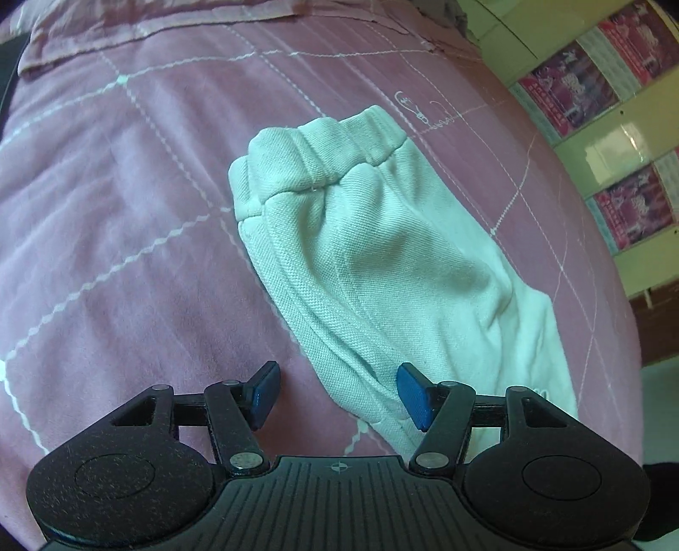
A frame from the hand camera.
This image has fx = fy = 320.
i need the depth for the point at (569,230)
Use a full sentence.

Judging by eye, the point at (569,230) is 54.7 centimetres from the camera.

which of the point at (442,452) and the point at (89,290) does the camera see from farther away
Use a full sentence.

Between the point at (89,290) and the point at (442,452), the one that lies farther from the camera is the point at (89,290).

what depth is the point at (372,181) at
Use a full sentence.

In this image, the depth of the point at (372,181) is roughly 17.6 centimetres.

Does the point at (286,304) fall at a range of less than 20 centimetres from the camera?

yes

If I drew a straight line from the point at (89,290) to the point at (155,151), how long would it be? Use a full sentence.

Going straight from the point at (89,290) to the point at (155,151) covers 9.2 centimetres.

